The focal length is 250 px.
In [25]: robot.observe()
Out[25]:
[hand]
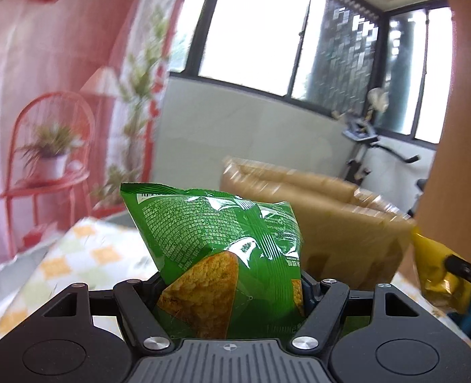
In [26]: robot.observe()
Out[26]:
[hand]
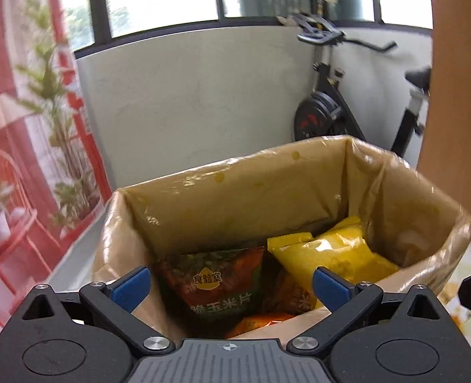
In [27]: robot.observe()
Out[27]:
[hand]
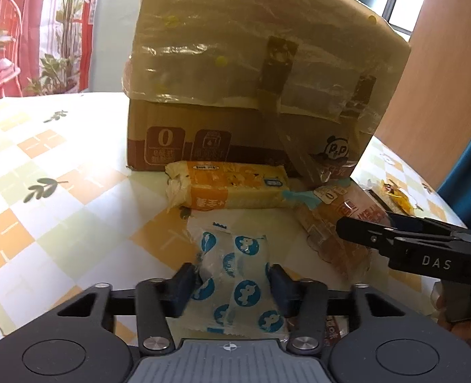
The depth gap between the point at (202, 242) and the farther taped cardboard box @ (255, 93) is 2.5 inches.
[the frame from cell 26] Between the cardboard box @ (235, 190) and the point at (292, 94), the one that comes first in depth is the cardboard box @ (235, 190).
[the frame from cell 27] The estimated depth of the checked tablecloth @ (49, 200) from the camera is 6.9 inches.
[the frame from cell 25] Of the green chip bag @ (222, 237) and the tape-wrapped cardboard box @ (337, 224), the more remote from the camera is the tape-wrapped cardboard box.
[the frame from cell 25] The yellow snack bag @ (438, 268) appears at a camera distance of 8.8 inches.
